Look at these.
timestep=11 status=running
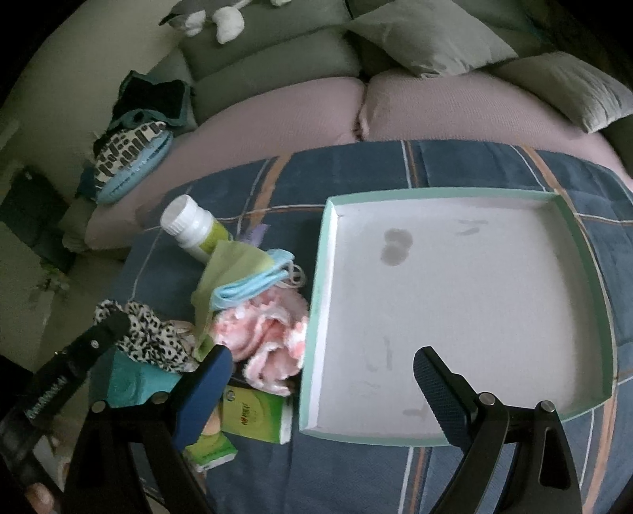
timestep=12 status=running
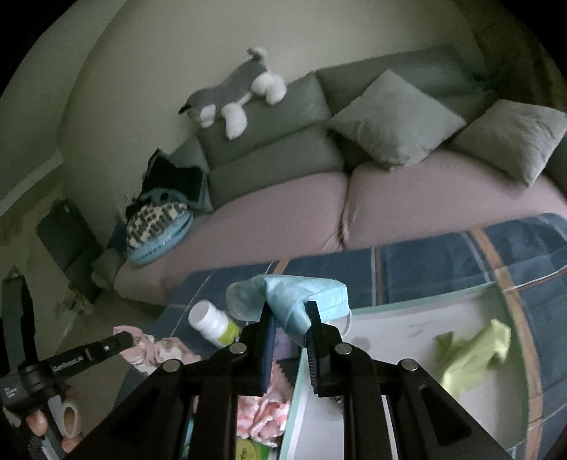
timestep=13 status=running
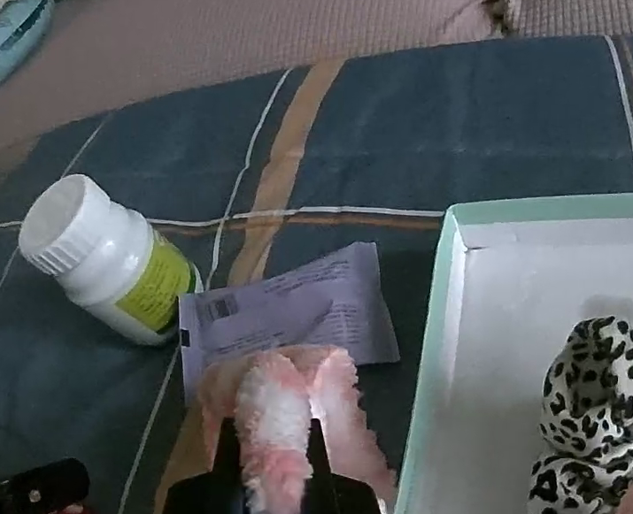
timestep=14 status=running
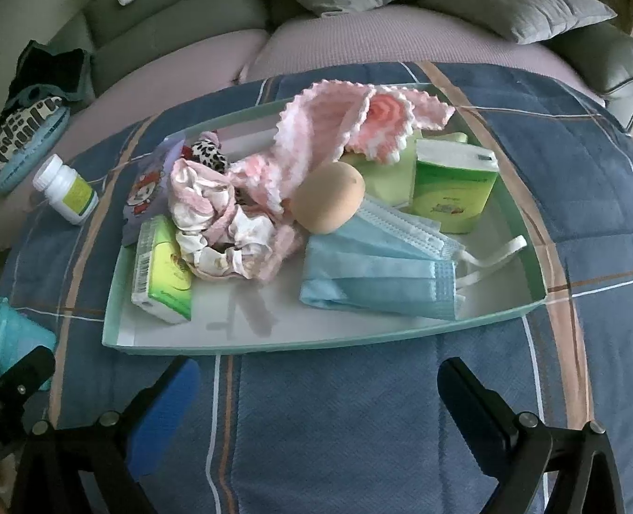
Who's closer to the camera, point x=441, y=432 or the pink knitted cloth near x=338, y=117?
Point x=441, y=432
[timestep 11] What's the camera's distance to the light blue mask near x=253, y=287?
19 centimetres
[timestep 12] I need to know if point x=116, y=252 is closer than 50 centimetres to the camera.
No
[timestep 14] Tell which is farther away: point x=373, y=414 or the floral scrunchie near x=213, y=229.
The floral scrunchie near x=213, y=229
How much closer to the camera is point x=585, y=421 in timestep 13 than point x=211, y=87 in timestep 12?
78 centimetres
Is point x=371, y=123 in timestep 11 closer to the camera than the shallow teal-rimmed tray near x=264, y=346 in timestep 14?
No
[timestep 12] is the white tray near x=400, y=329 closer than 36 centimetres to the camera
Yes
